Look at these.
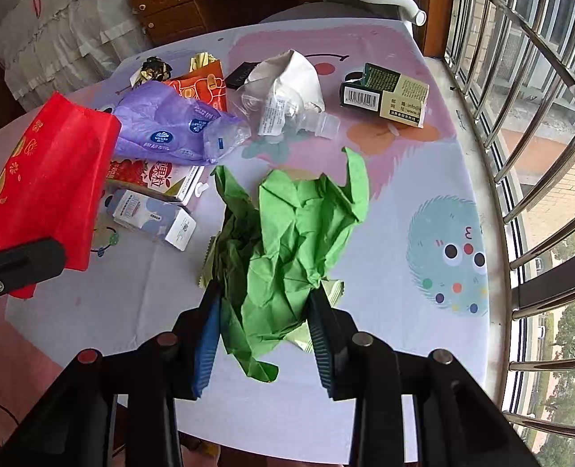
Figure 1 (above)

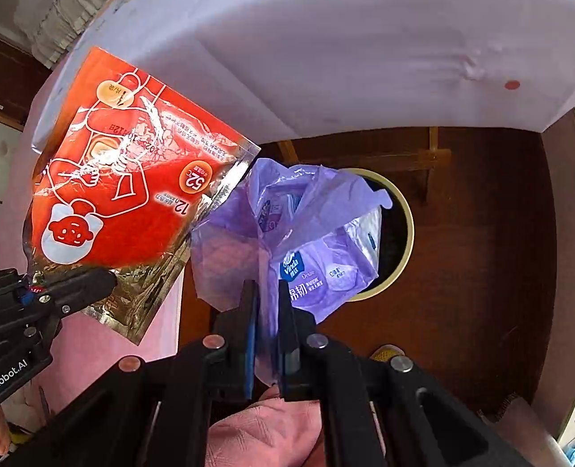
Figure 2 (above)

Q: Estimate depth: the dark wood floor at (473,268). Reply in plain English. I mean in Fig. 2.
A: Looks like 59.8 cm.
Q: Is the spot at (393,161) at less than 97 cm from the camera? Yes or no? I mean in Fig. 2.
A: yes
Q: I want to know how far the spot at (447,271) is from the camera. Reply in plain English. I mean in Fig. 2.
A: Maybe 63.0 cm.
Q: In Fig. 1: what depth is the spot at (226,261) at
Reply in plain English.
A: About 10.3 cm.
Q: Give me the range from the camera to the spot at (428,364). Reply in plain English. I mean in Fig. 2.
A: 61.3 cm from the camera.
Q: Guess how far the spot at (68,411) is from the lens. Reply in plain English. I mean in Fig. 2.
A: 3.9 cm or so.
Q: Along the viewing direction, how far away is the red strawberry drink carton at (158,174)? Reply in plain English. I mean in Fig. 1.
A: Roughly 26.0 cm from the viewpoint.
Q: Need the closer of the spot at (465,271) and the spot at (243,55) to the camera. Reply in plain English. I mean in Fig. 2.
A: That's the spot at (243,55).
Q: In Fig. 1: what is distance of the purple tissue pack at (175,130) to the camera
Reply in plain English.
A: About 26.9 cm from the camera.
